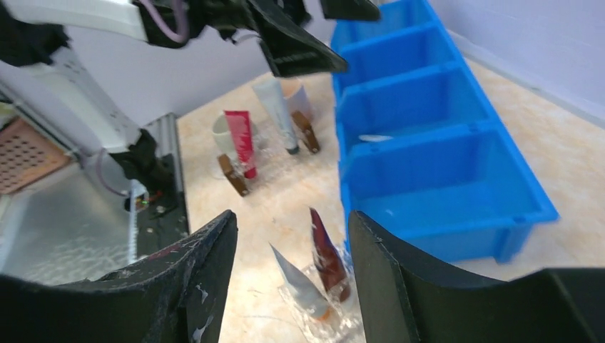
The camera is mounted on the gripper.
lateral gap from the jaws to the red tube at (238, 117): Left by 11 cm.
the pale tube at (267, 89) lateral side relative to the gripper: Left.
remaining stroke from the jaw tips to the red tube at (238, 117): 35 cm.
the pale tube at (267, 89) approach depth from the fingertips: 38 cm.
